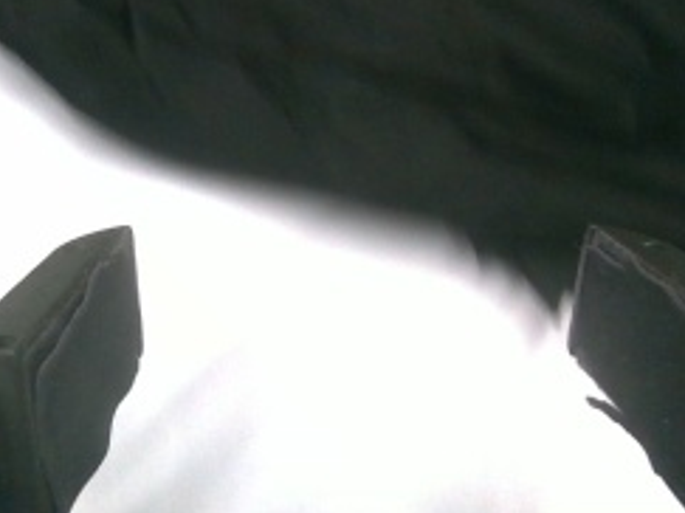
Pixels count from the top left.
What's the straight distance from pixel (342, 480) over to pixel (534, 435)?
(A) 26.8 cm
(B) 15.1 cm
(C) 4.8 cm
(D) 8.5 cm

(C)

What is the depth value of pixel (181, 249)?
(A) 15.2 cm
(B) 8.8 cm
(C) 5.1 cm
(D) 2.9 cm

(A)

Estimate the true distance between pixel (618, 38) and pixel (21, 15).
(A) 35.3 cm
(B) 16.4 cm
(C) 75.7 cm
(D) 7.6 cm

(B)

